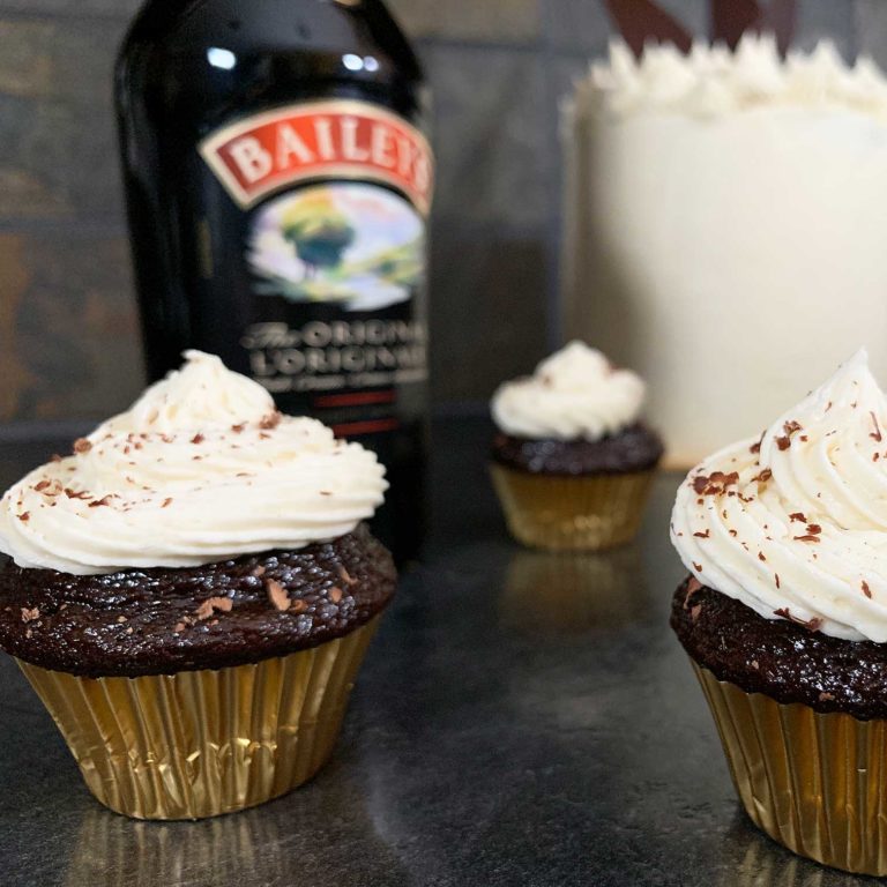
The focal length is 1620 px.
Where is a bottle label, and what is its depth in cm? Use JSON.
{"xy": [332, 259], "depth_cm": 42.4}
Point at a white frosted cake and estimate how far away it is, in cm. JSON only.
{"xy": [740, 228], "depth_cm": 56.8}
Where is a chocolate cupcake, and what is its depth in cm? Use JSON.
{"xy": [880, 634], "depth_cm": 27.8}
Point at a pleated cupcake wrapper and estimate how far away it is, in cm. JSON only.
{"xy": [884, 783], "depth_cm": 28.9}
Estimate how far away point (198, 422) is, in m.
0.338
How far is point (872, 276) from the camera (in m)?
0.584
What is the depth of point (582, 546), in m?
0.497
